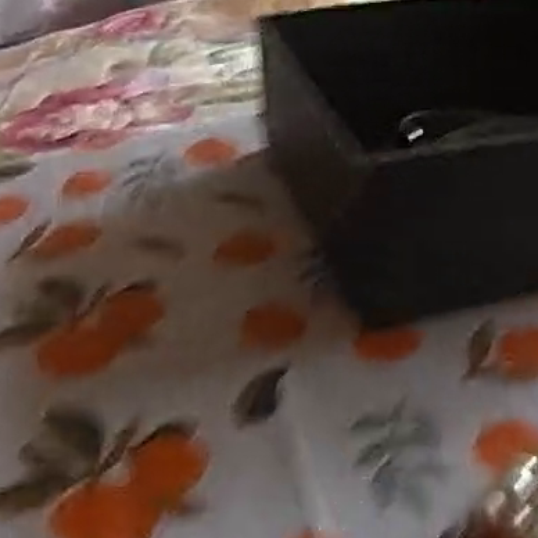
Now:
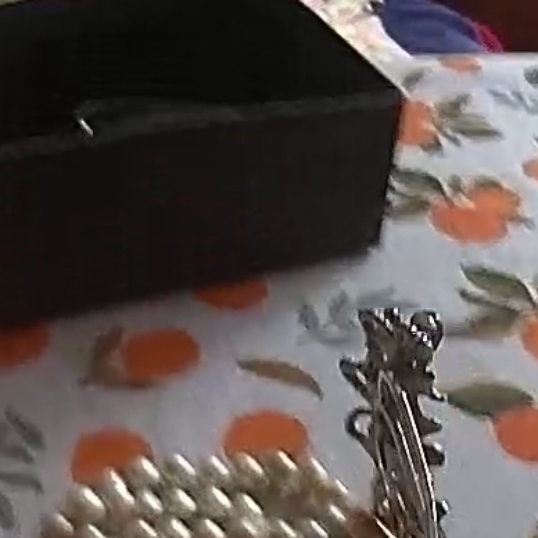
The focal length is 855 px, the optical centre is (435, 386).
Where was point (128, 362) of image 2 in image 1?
[507, 358]
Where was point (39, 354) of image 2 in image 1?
[414, 350]
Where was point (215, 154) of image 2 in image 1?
out of view
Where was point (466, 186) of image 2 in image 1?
out of view
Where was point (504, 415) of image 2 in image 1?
out of view
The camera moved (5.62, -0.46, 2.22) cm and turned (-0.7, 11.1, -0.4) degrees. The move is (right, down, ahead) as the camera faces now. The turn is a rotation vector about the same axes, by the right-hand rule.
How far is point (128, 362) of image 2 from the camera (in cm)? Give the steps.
Match in image 1: (507, 358)
Lens distortion: too large to triangulate
Estimated depth ≈ 22.1 cm
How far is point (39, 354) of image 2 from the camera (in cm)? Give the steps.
Match in image 1: (414, 350)
Lens distortion: too large to triangulate
Estimated depth ≈ 21.7 cm
